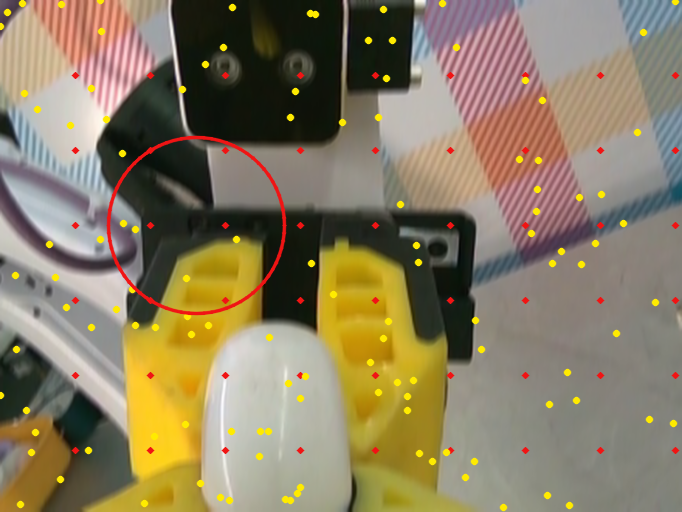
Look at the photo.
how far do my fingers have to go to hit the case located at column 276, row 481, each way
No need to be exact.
left by 0 mm / up by 18 mm / back by 14 mm
